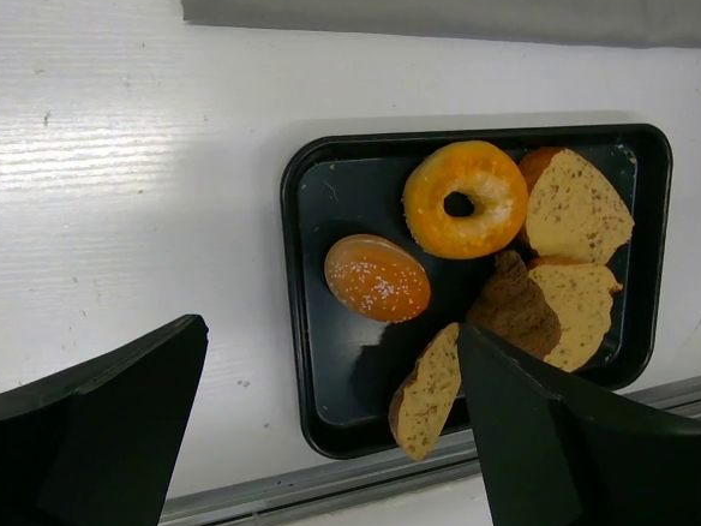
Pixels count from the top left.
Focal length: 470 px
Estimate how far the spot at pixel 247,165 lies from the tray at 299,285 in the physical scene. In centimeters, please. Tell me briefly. Going straight from the tray at 299,285 to the spot at pixel 247,165 covers 8.8 cm.
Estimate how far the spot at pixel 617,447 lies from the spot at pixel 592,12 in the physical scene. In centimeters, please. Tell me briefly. Going straight from the spot at pixel 592,12 to the spot at pixel 617,447 covers 40.5 cm.
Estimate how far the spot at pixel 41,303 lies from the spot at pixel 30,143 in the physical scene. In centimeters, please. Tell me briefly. Going straight from the spot at pixel 30,143 to the spot at pixel 41,303 covers 9.7 cm.
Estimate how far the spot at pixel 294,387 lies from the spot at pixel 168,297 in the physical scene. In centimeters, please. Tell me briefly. Going straight from the spot at pixel 168,297 to the spot at pixel 294,387 covers 11.5 cm.
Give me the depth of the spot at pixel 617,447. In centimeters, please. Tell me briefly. The estimated depth of the spot at pixel 617,447 from the camera is 6.2 cm.
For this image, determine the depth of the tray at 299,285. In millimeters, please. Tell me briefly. The tray at 299,285 lies at roughly 331 mm from the camera.
